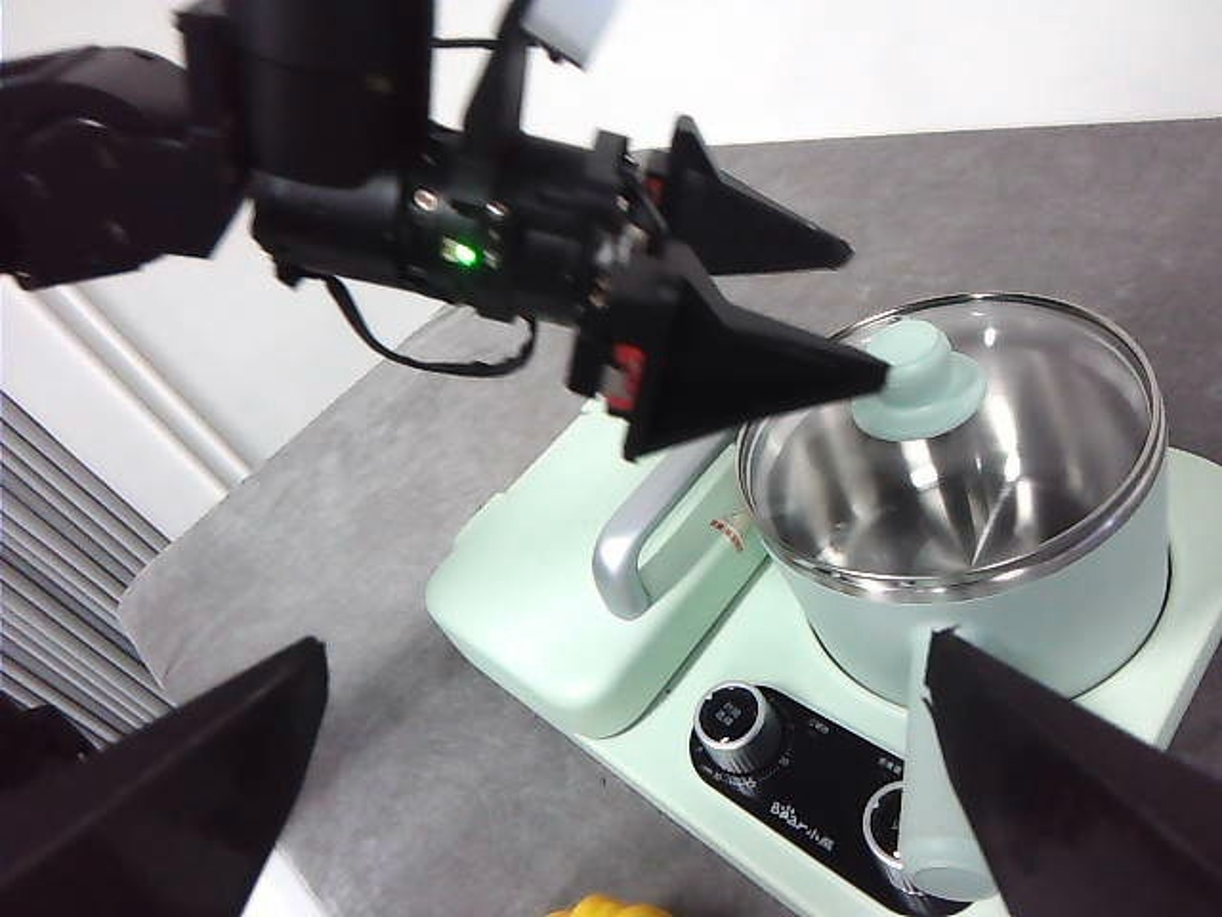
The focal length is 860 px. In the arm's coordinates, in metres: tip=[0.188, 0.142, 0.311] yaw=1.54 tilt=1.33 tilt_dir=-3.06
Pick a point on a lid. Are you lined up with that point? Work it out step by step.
Lid: at (1012, 440)
Going straight down, the gripper lands: below the image
Offset right in the image ≈ 0.091 m
Offset up in the image ≈ 0.177 m
Image right, in the arm's axes = (cos(yaw), sin(yaw)) = (cos(1.54), sin(1.54)) = (0.031, 1.000)
Image up, in the arm's axes = (-sin(yaw), cos(yaw)) = (-1.000, 0.031)
Move = offset right × image right + offset up × image up = 0.091 × (0.031, 1.000) + 0.177 × (-1.000, 0.031) = (-0.174, 0.096) m
Target = tip + move = (0.188, 0.142) + (-0.174, 0.096) = (0.014, 0.238) m
Distance to move = √((-0.174)² + 0.096²) = 0.199 m
Lined up (within 0.02 m)? 0.199 ≥ 0.02, so no
